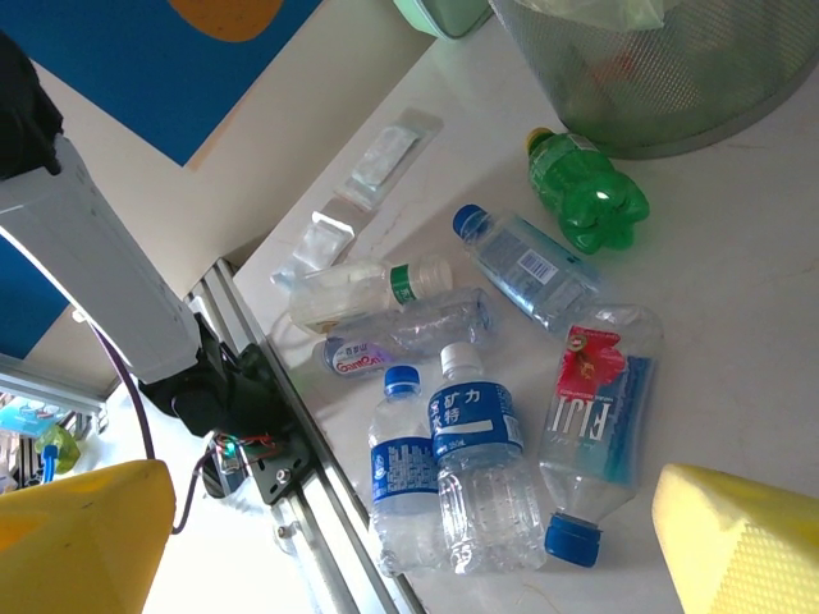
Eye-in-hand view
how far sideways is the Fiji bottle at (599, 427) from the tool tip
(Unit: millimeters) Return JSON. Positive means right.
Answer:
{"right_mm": 112}
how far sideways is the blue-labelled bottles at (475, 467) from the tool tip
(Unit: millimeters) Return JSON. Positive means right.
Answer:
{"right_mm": 42}
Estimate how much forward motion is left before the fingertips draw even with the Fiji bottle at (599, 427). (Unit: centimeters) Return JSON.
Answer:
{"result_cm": 16.7}
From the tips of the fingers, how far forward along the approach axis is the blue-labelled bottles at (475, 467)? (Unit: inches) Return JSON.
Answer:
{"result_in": 7.0}
